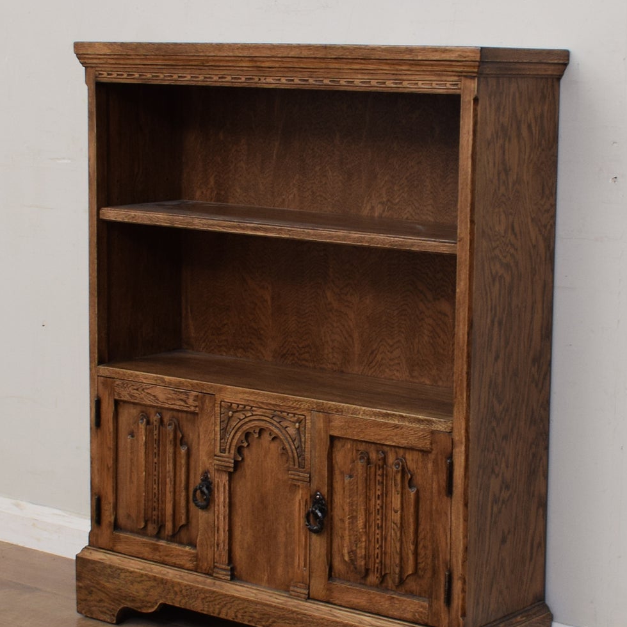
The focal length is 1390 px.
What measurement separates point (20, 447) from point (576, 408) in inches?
74.1

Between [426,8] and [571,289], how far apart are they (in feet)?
2.53

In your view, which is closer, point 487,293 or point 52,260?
point 487,293

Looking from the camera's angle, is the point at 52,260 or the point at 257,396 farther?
the point at 52,260

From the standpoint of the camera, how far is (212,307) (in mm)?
3759

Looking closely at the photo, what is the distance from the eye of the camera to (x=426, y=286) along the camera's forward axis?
3.38 meters

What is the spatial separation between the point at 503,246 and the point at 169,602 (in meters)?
1.26

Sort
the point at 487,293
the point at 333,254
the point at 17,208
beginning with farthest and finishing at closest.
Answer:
the point at 17,208 → the point at 333,254 → the point at 487,293

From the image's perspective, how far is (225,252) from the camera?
3.73m

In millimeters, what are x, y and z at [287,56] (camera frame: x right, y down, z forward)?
(-59, -573, 3106)

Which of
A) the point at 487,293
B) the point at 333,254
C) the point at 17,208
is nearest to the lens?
the point at 487,293

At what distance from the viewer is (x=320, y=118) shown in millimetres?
3514

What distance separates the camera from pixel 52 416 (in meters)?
4.22

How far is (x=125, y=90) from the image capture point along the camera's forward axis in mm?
3565

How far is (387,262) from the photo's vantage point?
11.3 ft

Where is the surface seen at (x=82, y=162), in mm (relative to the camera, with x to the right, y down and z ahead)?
(-671, -438, 4037)

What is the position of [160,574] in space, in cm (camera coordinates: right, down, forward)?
(-39, 66, 349)

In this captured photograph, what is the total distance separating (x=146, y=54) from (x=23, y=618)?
149 cm

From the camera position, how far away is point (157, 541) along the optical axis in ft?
11.6

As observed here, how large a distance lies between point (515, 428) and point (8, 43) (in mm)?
2022

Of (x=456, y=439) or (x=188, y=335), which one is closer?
(x=456, y=439)

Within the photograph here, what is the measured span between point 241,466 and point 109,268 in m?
0.64

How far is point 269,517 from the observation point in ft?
10.9
